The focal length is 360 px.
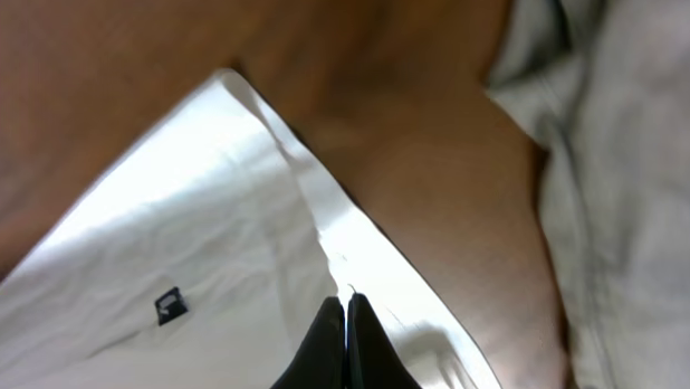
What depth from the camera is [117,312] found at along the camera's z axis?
8.19 inches

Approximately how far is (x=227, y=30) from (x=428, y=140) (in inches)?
4.49

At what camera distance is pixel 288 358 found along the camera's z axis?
19.9 centimetres

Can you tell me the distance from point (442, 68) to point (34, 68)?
0.719 feet

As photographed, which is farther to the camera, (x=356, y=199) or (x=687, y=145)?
(x=356, y=199)

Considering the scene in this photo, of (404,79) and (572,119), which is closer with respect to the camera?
(572,119)

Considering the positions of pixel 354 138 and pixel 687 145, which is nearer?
pixel 687 145

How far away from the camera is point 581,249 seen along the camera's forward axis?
0.490 feet

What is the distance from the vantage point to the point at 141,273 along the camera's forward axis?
8.00 inches

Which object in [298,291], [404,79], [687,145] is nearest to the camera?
[687,145]

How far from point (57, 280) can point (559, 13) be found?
297 mm

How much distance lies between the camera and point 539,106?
15.7 centimetres

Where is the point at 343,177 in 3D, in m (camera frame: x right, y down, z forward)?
(-0.001, -0.009, 0.182)

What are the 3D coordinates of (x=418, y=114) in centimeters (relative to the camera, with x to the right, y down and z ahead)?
(3.5, -3.8, 17.3)

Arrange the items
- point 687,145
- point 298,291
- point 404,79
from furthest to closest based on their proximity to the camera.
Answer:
point 298,291, point 404,79, point 687,145

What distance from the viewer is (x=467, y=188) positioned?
0.175 meters

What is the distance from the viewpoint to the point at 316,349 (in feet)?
0.216

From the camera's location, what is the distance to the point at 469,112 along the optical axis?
17.0 centimetres

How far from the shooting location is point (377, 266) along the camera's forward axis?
0.186 meters

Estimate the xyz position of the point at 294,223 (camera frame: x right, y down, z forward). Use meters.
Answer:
(-0.026, 0.015, 0.188)

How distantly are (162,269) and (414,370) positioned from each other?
14.8 cm

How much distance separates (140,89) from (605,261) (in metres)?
0.231

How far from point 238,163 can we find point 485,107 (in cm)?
12.5
